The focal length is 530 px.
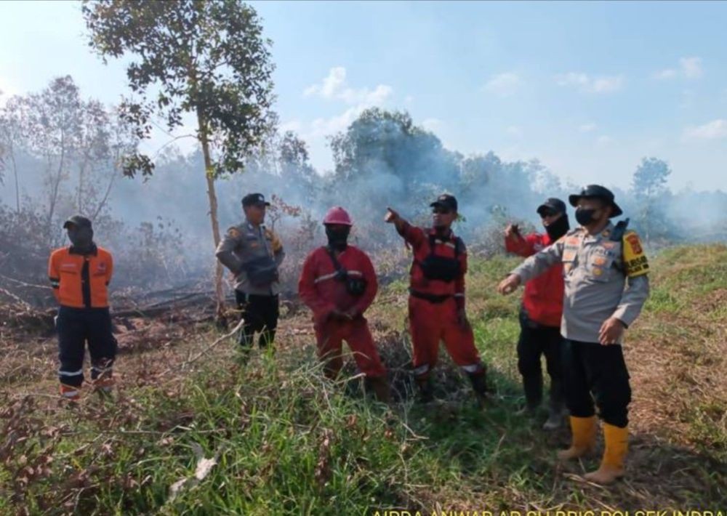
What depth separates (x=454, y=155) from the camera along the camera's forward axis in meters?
27.4

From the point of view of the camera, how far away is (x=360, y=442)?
121 inches

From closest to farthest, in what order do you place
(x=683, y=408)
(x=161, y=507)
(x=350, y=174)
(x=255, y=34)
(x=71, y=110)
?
(x=161, y=507)
(x=683, y=408)
(x=255, y=34)
(x=71, y=110)
(x=350, y=174)

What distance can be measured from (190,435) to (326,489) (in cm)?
85

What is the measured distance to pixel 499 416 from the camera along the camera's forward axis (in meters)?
4.15

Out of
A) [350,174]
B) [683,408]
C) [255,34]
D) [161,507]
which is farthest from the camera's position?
[350,174]

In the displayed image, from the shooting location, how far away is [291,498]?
2645 mm

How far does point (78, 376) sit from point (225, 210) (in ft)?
82.6

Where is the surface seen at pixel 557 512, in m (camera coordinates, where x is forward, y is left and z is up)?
(2.90, -1.07, -1.39)

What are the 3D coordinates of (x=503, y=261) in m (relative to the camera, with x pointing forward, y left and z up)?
(13.77, -3.64, -0.09)

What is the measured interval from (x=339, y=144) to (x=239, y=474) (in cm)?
2181

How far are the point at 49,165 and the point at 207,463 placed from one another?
19.2 metres

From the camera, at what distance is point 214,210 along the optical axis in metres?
7.92

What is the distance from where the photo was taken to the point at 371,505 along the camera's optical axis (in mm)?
2758

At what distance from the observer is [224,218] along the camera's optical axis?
1110 inches

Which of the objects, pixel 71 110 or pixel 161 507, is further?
pixel 71 110

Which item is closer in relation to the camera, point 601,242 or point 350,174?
point 601,242

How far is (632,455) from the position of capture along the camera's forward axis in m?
3.53

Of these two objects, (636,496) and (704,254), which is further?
(704,254)

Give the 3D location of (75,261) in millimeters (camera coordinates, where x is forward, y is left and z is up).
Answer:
(5008, 2723, -38)

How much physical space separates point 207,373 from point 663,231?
33814mm

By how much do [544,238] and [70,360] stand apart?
4425 mm

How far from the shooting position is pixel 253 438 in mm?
3018
